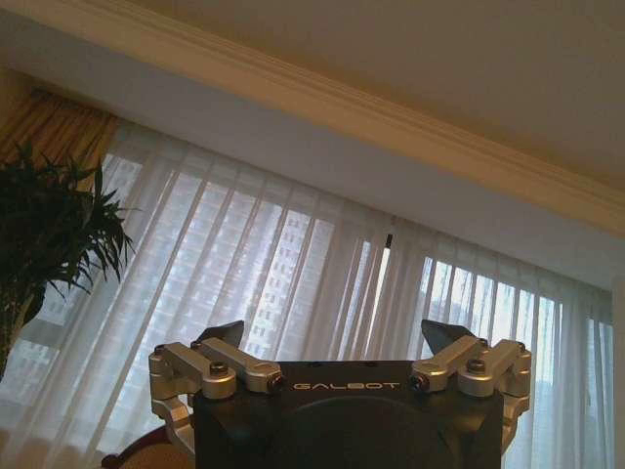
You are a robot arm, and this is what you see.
The sheer curtains at pixel (293,283) is how far from pixel (429,172)? (in meters) Just the number.

1.09

Pixel (208,261) farther than pixel (237,98) by? (in meters) Just the number.

0.61

what depth is the sheer curtains at pixel (293,283) at
(in meters) Just the number.

2.46

